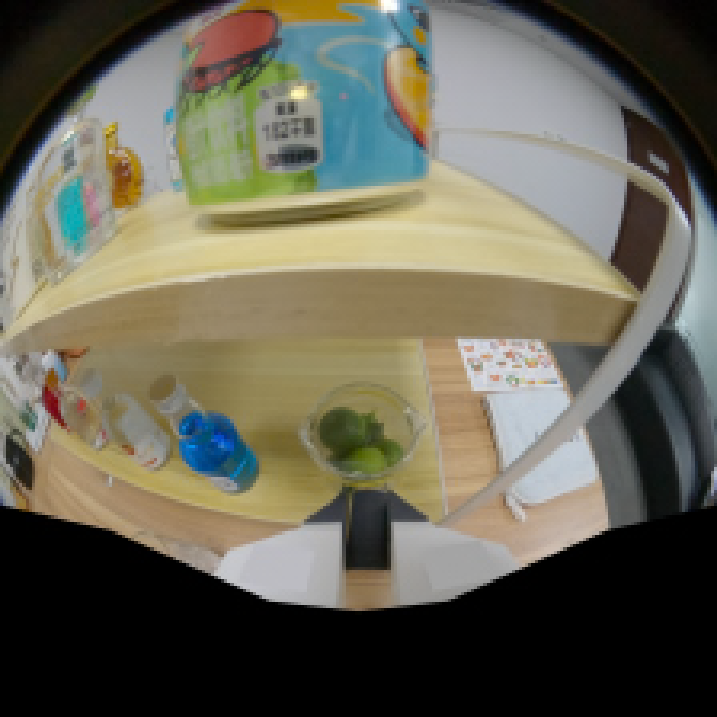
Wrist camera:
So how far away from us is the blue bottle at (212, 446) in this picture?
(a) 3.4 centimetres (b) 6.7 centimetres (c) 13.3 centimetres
c
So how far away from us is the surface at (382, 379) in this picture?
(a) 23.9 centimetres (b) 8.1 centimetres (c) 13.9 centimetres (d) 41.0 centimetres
a
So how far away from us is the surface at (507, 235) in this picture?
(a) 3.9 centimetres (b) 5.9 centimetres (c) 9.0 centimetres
a
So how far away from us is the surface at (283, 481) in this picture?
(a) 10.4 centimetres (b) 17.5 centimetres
b
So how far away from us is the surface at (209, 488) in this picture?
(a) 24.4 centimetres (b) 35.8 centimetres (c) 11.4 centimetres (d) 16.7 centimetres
d
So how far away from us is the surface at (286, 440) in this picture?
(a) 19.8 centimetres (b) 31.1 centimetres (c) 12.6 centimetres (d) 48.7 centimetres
a
